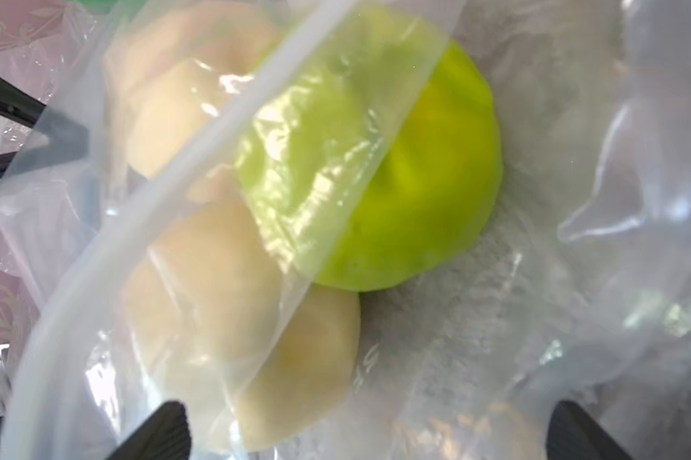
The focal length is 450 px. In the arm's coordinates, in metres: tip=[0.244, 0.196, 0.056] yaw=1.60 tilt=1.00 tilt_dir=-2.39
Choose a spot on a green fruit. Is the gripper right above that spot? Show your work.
Green fruit: at (328, 247)
Spot straight below the gripper: (487, 393)
Offset right in the picture ≈ -0.012 m
Offset up in the picture ≈ 0.035 m
Picture right, in the arm's axes = (cos(yaw), sin(yaw)) = (cos(1.60), sin(1.60)) = (-0.029, 1.000)
Picture up, in the arm's axes = (-sin(yaw), cos(yaw)) = (-1.000, -0.029)
Move = offset right × picture right + offset up × picture up = -0.012 × (-0.029, 1.000) + 0.035 × (-1.000, -0.029) = (-0.035, -0.013) m
Target = tip + move = (0.244, 0.196) + (-0.035, -0.013) = (0.209, 0.183) m
Distance to move = √((-0.035)² + (-0.013)²) = 0.037 m
Lined up (within 0.02 m)? 0.037 ≥ 0.02, so no
